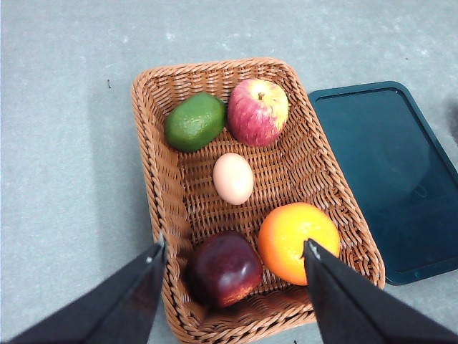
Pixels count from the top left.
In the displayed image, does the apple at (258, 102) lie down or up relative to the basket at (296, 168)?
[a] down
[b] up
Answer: b
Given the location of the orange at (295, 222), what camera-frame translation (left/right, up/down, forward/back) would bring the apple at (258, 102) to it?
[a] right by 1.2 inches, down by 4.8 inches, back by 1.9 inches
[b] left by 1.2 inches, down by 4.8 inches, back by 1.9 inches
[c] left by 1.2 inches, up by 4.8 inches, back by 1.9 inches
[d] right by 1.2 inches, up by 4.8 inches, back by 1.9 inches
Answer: a
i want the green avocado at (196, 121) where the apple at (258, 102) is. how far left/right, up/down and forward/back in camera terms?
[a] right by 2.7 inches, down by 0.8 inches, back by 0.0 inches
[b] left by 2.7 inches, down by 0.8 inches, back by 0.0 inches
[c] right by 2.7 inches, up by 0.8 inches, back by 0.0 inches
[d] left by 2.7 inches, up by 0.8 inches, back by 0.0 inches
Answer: c
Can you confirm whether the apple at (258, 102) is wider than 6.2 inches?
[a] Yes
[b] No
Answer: b
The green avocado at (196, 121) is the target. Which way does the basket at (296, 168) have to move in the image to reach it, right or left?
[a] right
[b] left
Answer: b
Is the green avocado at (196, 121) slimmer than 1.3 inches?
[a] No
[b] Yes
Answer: a
